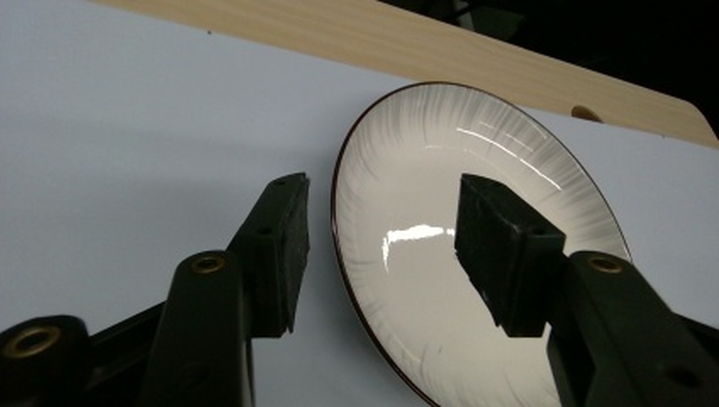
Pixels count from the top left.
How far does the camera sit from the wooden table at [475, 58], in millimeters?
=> 333
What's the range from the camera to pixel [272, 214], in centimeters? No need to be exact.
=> 8
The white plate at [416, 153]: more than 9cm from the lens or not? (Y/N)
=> Y.
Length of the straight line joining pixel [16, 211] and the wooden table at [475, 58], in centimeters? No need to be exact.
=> 33
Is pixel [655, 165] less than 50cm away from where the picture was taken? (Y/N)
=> Y.
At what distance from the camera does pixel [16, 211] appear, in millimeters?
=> 135
